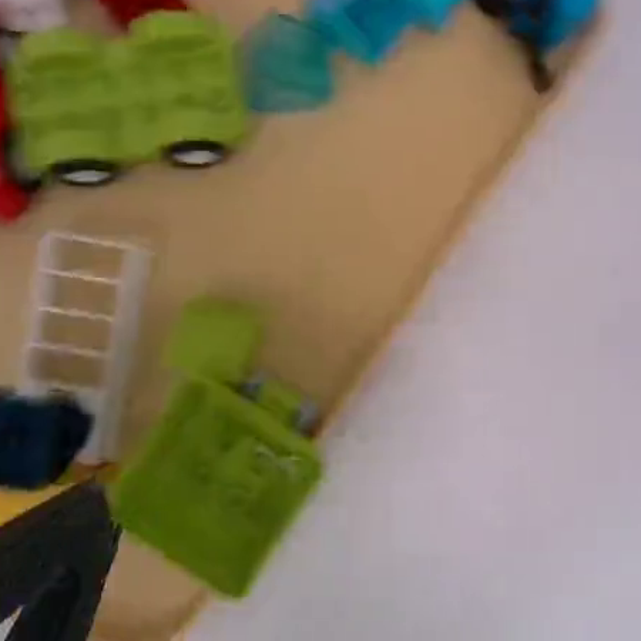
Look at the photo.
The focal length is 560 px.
> How far should you strafe to line up with the white ladder at pixel (87, 315) (mm)? Reply in plain English.
The horizontal offset in the image from the tool tip to the white ladder at pixel (87, 315) is 132 mm to the left.
> Robot self-check: advance 83 mm in gripper direction; still short of the white ladder at pixel (87, 315)? (Y/N)
Y
> how far from the dark blue brick at pixel (13, 438) are the gripper tips right now
Use mm. Reply in plain English.
Distance from the claw tips to the dark blue brick at pixel (13, 438) is estimated at 175 mm.
